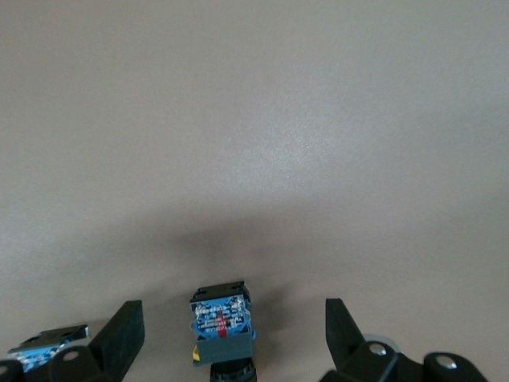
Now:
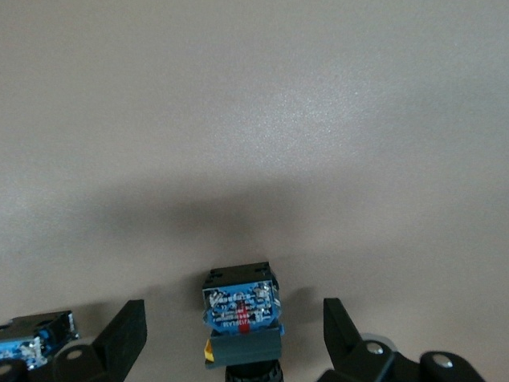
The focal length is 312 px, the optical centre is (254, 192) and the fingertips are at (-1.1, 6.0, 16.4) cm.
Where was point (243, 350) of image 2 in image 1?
[222, 350]
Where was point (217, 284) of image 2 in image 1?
[201, 299]
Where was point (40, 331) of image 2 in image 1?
[64, 340]
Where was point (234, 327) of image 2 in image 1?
[215, 332]
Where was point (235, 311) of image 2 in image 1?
[215, 320]
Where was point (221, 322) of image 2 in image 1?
[204, 328]
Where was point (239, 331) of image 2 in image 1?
[218, 336]
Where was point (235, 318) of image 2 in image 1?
[215, 325]
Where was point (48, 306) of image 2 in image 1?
[69, 321]
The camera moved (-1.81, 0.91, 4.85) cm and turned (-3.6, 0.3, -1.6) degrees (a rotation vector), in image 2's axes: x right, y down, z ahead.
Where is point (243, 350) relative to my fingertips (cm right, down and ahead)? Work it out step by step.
Match in image 1: (222, 350)
Lens distortion: small
Corrected for the turn = (222, 350) rotated by (3.6, -0.3, 1.6) degrees = (217, 325)
Shift in x = 217 - 243 = -26 px
Pixels from centre = 217 - 254 = -37 px
Depth = (focal length * move right - pixels from centre * move ahead) / shift = (312 * (-1.81) - (-37) * 4.85) / (-26) = (-564.72 - (-179.45)) / (-26) = -385.27 / (-26) = 14.8 cm
Right of the camera = (x - centre x) * depth / focal length = (243 - 254) * 14.8 / 312 = -0.5 cm
Down from the camera = (y - centre y) * depth / focal length = (350 - 192) * 14.8 / 312 = 7.5 cm
Offset = (right, down, depth) - fingertips = (-0.5, 7.5, 14.8) - (-1.1, 6.0, 16.4) = (0.6, 1.5, -1.6) cm
Between the fingers? maybe
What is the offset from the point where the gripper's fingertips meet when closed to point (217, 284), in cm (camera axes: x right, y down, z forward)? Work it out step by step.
Match in image 1: (201, 299)
Lens distortion: small
Corrected for the turn = (201, 299) rotated by (3.6, -0.3, 1.6) degrees = (198, 276)
Shift in x = 198 - 217 = -19 px
Pixels from centre = 198 - 254 = -56 px
Depth = (focal length * move right - pixels from centre * move ahead) / shift = (312 * (-1.81) - (-56) * 4.85) / (-19) = (-564.72 - (-271.6)) / (-19) = -293.12 / (-19) = 15.4 cm
Right of the camera = (x - centre x) * depth / focal length = (217 - 254) * 15.4 / 312 = -1.8 cm
Down from the camera = (y - centre y) * depth / focal length = (284 - 192) * 15.4 / 312 = 4.5 cm
Offset = (right, down, depth) - fingertips = (-1.8, 4.5, 15.4) - (-1.1, 6.0, 16.4) = (-0.7, -1.5, -1.0) cm
Between the fingers? maybe
